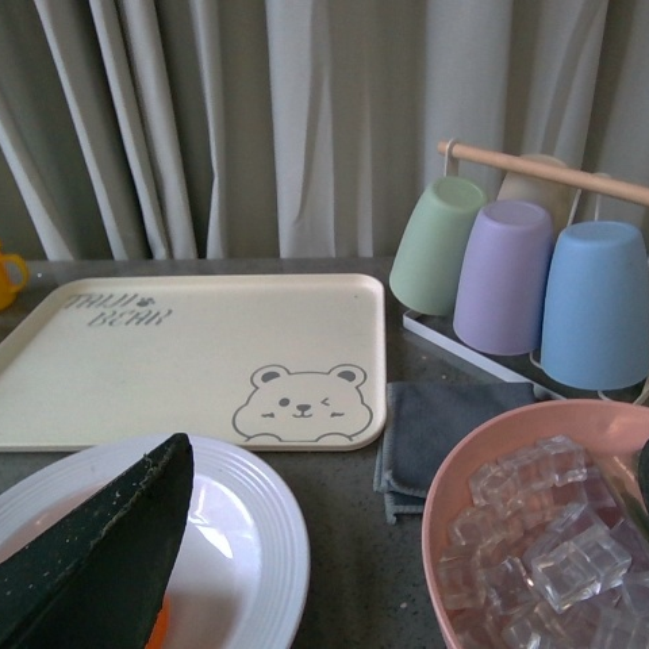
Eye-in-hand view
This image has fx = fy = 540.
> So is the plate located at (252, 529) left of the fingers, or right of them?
left
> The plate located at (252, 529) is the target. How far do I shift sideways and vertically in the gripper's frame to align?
left 8.2 centimetres / down 20.0 centimetres
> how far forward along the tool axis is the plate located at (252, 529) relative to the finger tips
around 14.7 centimetres
